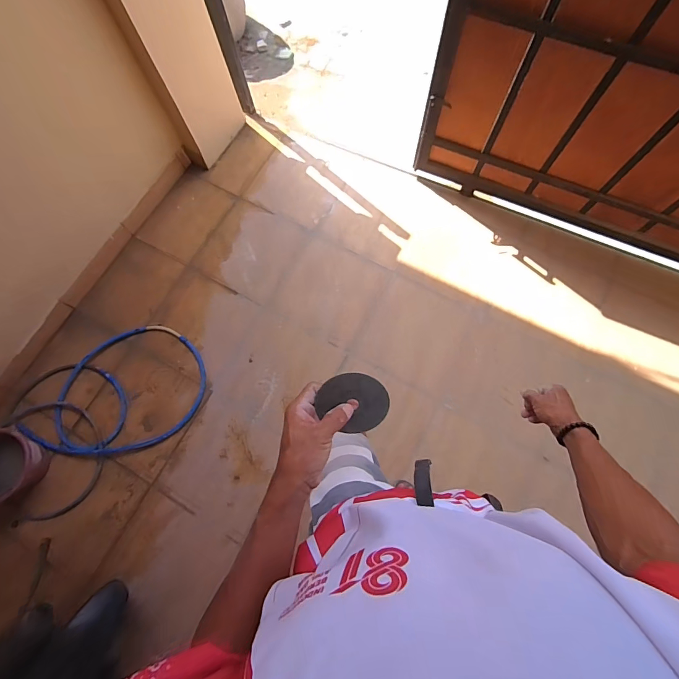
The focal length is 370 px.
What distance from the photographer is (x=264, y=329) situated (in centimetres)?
144.6

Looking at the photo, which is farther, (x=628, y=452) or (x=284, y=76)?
(x=284, y=76)

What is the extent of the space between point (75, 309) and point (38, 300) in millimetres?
152

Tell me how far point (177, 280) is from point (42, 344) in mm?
548

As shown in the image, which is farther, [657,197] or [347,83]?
[347,83]

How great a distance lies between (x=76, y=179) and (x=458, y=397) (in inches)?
61.72

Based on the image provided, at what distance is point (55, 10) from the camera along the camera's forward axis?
1.009 meters

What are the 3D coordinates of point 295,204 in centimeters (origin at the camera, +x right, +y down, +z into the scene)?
(-19.0, -57.7, 159.5)

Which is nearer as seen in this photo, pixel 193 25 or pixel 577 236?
pixel 193 25

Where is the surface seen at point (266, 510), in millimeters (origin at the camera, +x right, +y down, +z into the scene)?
(-80, 188, 408)

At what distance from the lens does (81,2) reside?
102.3cm

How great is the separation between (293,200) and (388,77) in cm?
85.0

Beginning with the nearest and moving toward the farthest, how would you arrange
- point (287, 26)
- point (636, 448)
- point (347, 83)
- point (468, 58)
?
point (468, 58) → point (636, 448) → point (347, 83) → point (287, 26)

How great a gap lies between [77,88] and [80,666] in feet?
5.132

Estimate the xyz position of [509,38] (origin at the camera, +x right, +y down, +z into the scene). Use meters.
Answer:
(0.486, -0.859, 1.061)

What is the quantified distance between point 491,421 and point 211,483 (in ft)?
3.383

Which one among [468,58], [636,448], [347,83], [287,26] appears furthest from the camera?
[287,26]

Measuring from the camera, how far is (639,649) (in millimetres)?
202

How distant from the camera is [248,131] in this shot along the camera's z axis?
1686 millimetres

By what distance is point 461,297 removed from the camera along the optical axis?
144.7cm

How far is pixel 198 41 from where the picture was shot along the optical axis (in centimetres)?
130.0

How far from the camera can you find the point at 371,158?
1649mm

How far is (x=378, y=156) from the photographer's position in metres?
1.646
